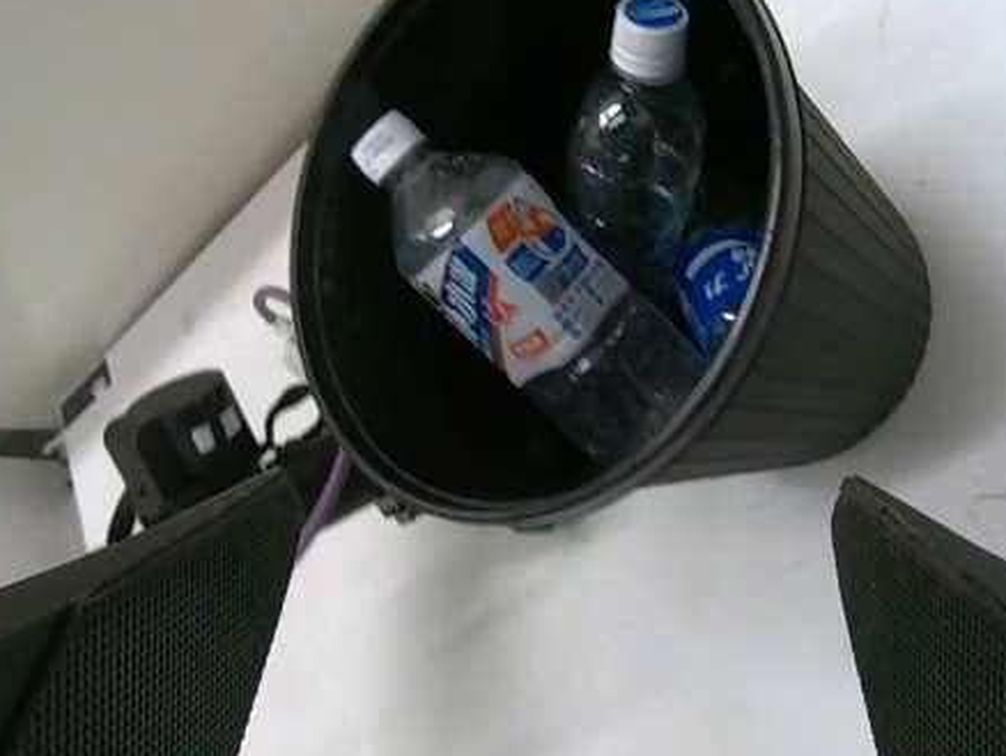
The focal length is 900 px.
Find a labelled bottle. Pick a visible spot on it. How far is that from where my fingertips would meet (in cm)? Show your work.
Where the fingertips would meet: pixel (561, 491), depth ~ 14.9 cm
Labelled bottle: pixel (485, 244), depth ~ 38.4 cm
Forward = object depth - fingertip depth = 38.4 - 14.9 = 23.5 cm
Right of the fingertips ~ -4.3 cm
Down from the fingertips ~ -7.9 cm
Distance = sqrt(forward**2 + right**2 + down**2) = sqrt(23.5**2 + (-4.3)**2 + (-7.9)**2) = 25.2 cm
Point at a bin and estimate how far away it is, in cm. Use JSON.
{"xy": [485, 49], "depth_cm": 40.3}
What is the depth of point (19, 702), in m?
0.08
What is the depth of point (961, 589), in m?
0.10
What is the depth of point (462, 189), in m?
0.39
